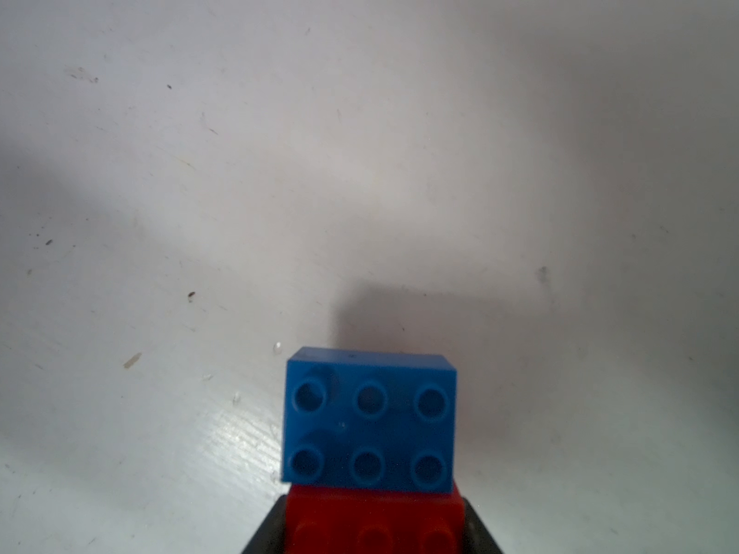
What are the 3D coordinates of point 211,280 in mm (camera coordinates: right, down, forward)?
(-55, 1, 109)

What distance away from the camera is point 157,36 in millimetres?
97

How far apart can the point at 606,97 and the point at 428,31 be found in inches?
2.43

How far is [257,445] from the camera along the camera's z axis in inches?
4.69

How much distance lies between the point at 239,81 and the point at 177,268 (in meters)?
0.061

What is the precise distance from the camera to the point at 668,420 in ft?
0.385

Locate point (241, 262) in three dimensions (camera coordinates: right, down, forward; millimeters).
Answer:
(-44, -5, 108)

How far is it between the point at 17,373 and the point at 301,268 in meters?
0.110

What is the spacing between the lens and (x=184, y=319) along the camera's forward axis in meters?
0.111

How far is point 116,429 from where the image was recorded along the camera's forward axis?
0.118 meters

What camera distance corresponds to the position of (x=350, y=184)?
0.341 feet

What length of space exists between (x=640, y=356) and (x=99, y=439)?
20.4 centimetres

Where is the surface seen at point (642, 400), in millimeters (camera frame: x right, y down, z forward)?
(103, 44, 116)

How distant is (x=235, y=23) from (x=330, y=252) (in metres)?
0.072

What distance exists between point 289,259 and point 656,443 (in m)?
0.154

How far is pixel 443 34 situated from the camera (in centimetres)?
9.7

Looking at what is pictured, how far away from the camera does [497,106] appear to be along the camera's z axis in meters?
0.101

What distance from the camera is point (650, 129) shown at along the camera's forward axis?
10.2cm
